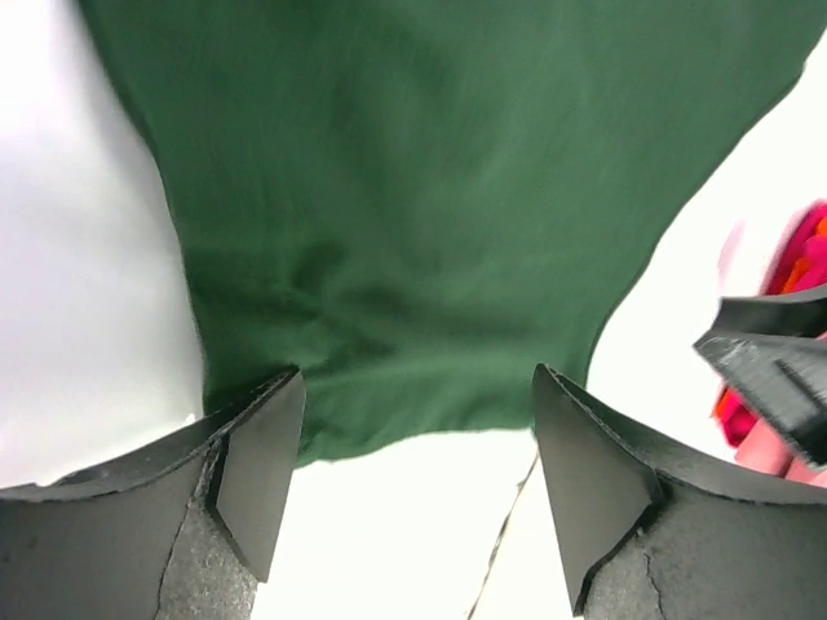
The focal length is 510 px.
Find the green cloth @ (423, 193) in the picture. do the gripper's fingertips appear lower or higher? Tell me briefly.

In the picture, the gripper's fingertips appear lower than the green cloth @ (423, 193).

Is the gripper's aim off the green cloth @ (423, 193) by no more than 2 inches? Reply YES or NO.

YES

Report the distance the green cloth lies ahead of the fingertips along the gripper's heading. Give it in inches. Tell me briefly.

About 1.8 inches.

